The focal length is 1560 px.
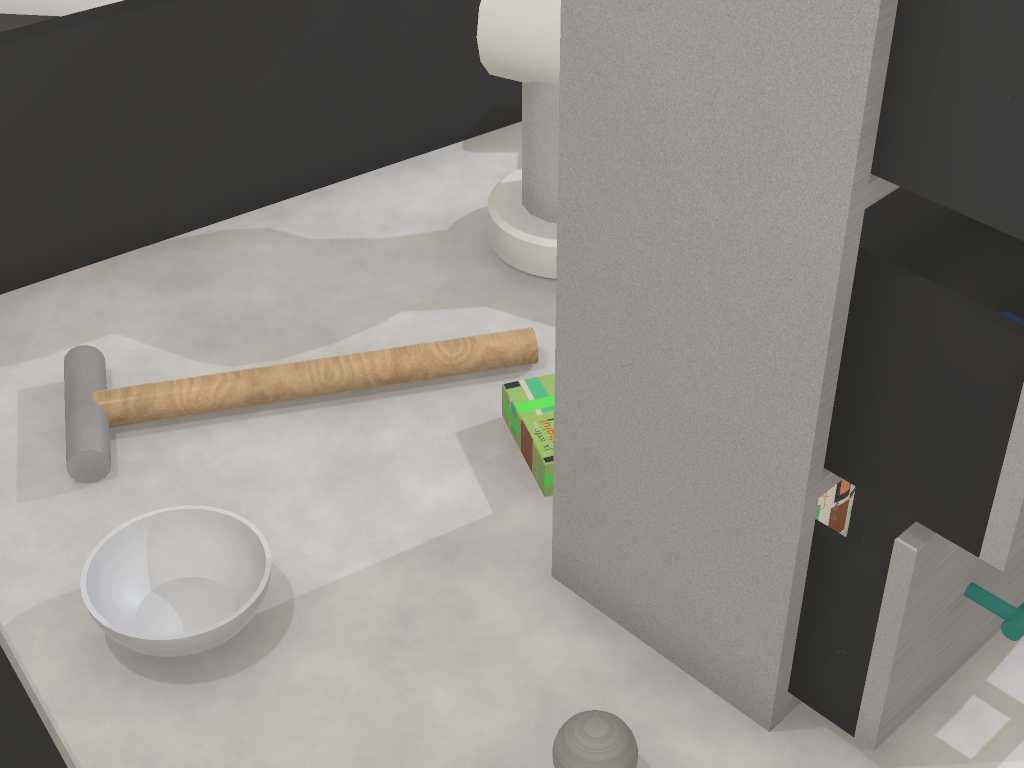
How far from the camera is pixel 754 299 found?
0.68m

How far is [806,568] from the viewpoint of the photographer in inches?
29.58

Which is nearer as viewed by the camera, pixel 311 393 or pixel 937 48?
pixel 937 48

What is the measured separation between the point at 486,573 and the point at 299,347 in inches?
10.06

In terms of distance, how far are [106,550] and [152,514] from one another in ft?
0.11

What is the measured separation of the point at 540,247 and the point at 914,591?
47.6 cm

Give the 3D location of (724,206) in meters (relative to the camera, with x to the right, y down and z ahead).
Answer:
(0.091, -0.076, 0.666)

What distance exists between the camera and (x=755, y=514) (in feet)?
2.44

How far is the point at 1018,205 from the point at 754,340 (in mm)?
144

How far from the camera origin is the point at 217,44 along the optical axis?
112.4 centimetres

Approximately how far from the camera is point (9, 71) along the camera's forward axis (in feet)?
3.43

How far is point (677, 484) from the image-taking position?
2.552 feet

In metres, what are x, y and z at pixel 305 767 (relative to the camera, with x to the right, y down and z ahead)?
(-0.106, 0.196, 0.799)

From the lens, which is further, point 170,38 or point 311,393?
point 170,38

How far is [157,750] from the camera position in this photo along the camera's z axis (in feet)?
2.65

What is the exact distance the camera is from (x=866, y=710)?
77.7 cm

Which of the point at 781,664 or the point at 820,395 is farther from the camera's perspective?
the point at 781,664

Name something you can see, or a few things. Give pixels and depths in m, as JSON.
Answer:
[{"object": "hammer", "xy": [260, 386], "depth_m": 1.012}]
